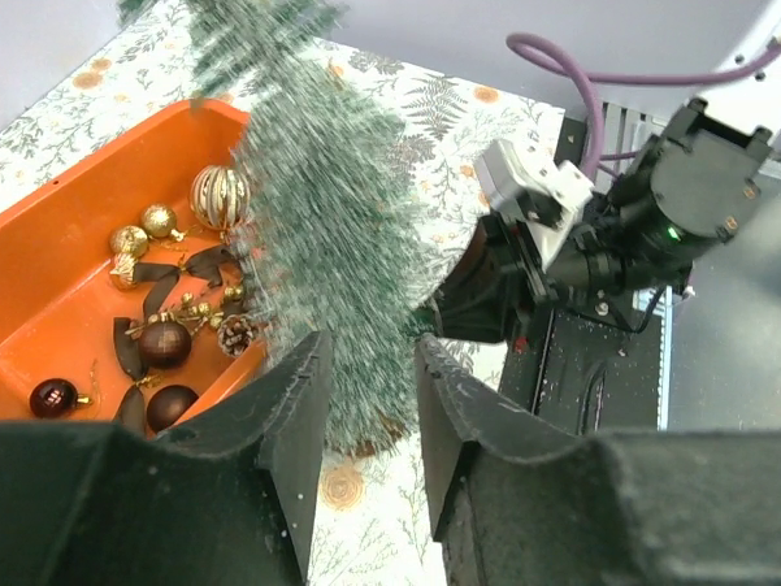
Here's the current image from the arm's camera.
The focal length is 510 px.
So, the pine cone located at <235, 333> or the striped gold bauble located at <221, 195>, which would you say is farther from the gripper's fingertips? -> striped gold bauble
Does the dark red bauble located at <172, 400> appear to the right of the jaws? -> no
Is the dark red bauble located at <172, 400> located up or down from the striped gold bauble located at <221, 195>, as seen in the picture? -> down
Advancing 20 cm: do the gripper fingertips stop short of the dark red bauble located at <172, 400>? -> no
